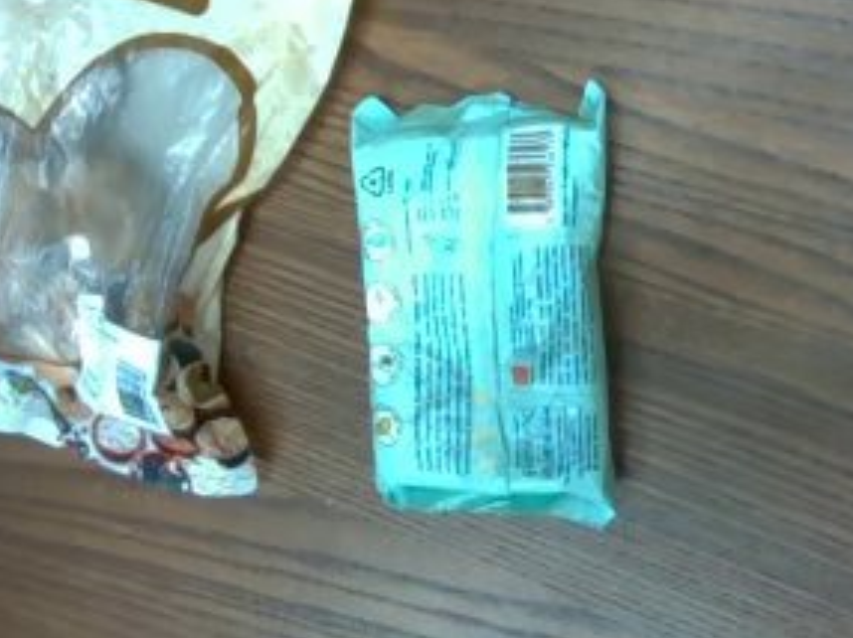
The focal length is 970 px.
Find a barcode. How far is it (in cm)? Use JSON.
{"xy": [532, 141], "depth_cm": 27.3}
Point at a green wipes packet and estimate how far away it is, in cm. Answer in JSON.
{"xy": [481, 171], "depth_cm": 27.7}
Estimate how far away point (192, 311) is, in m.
0.325
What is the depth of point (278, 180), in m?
0.326
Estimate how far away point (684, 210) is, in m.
0.284
